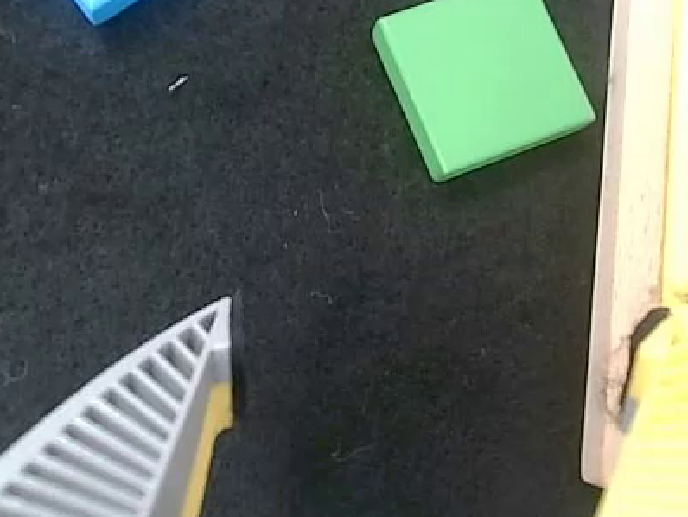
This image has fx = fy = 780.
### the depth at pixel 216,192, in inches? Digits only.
6.1

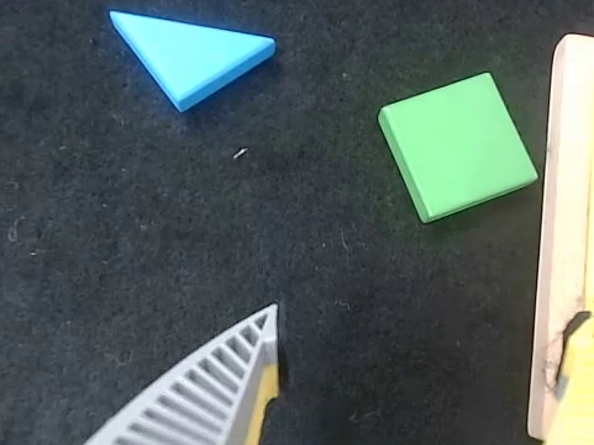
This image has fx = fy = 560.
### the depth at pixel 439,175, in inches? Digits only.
6.2

